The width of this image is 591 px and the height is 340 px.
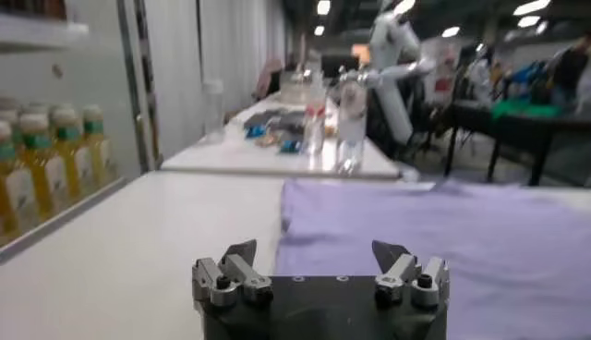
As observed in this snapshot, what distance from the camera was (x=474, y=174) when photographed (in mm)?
2576

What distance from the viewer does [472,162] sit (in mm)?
2861

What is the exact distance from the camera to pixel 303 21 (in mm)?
4816

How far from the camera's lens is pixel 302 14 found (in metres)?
4.785

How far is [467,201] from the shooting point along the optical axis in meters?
0.445
